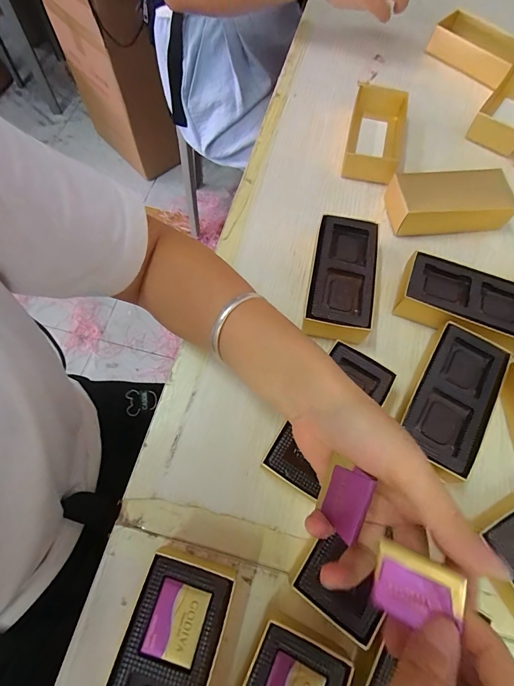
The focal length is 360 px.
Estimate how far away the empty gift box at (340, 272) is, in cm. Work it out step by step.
Edges: (354, 218), (332, 340)
Physical size ~ 11.2 cm
Size in pixels = sqrt((354 - 332)**2 + (340 - 218)**2) = 124 px
Depth = focal length * physical size / size in pixels = 360 * 11.2 / 124 = 32.5 cm
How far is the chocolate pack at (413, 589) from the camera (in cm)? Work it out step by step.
Edges: (374, 572), (464, 615)
Physical size ~ 4.7 cm
Size in pixels = sqrt((464 - 374)**2 + (615 - 572)**2) = 100 px
Depth = focal length * physical size / size in pixels = 360 * 4.7 / 100 = 16.9 cm
